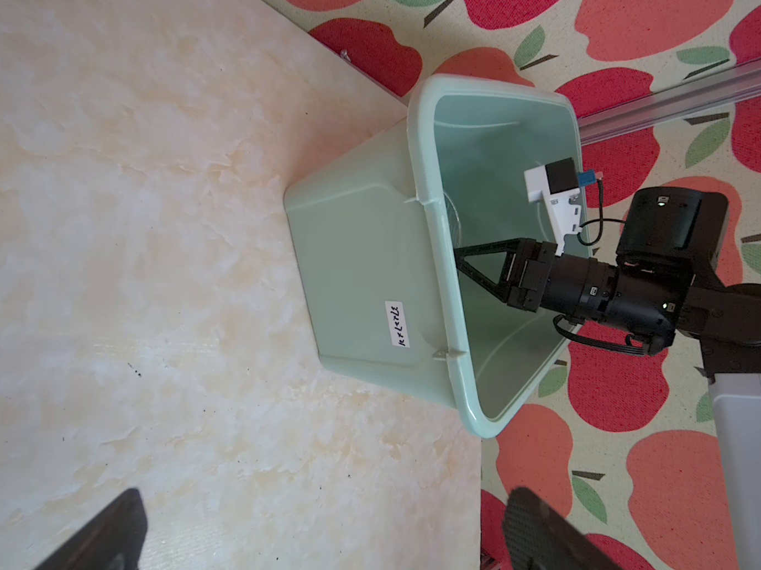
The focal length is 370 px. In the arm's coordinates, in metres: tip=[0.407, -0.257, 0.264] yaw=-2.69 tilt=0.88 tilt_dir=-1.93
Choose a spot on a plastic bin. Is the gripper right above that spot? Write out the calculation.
Plastic bin: at (410, 329)
Where the gripper would land: (103, 391)
Gap right in the image ≈ 0.188 m
Gap up in the image ≈ 0.042 m
Image right, in the arm's axes = (cos(yaw), sin(yaw)) = (cos(-2.69), sin(-2.69)) = (-0.900, -0.436)
Image up, in the arm's axes = (-sin(yaw), cos(yaw)) = (0.436, -0.900)
Move = gap right × image right + gap up × image up = 0.188 × (-0.900, -0.436) + 0.042 × (0.436, -0.900) = (-0.151, -0.120) m
Goal = tip + move = (0.407, -0.257) + (-0.151, -0.120) = (0.256, -0.377) m
Length of the move = √((-0.151)² + (-0.120)²) = 0.193 m
Lined up (within 0.02 m)? 0.193 ≥ 0.02, so no
